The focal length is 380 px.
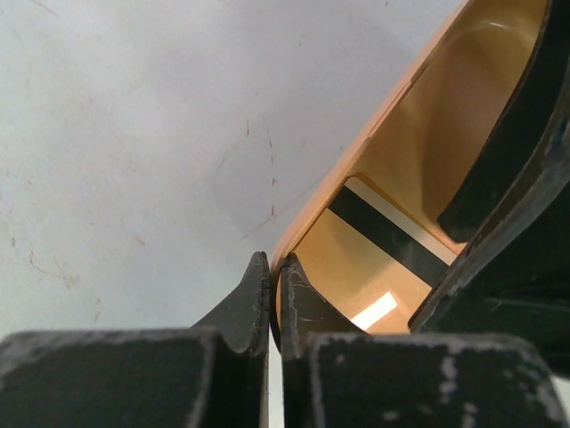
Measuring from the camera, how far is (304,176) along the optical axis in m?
0.249

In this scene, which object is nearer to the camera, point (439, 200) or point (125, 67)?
point (439, 200)

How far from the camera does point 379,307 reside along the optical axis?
0.174 metres

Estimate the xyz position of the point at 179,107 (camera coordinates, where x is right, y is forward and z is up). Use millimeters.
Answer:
(-75, 270, 75)

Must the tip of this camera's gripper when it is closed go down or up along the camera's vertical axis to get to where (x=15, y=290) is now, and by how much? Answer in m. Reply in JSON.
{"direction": "down", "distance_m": 0.031}

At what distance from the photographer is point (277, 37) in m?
0.278

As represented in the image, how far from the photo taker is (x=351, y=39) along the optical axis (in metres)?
0.273

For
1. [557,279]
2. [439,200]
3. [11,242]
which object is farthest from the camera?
[11,242]

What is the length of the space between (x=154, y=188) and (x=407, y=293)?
0.569ft

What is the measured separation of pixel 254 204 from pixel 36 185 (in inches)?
6.11

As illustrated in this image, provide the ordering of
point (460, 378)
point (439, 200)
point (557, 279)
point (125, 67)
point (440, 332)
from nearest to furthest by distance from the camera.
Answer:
point (460, 378) → point (557, 279) → point (440, 332) → point (439, 200) → point (125, 67)

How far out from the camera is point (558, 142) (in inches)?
2.55

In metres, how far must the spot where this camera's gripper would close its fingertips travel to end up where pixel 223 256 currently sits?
0.098

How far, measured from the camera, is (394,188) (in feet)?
0.560

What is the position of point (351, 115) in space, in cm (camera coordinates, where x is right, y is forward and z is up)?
(4.4, 25.7, 6.6)

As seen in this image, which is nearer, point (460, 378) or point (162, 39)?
point (460, 378)

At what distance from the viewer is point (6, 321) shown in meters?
0.241

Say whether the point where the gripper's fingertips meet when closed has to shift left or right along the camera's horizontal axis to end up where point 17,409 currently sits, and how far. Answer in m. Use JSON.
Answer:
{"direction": "left", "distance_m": 0.018}

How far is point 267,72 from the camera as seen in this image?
0.890ft

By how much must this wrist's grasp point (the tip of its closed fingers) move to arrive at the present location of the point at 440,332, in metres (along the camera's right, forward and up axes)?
(0.048, -0.039, -0.016)

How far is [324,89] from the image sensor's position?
0.264 m

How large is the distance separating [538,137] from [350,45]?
17.3 cm

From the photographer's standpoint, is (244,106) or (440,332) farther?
(244,106)

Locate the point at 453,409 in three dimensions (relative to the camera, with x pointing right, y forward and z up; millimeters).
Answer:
(13, 30, -15)

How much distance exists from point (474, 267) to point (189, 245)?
0.185m

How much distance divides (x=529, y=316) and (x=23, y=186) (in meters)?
0.301

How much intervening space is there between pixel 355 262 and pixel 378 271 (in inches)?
0.45
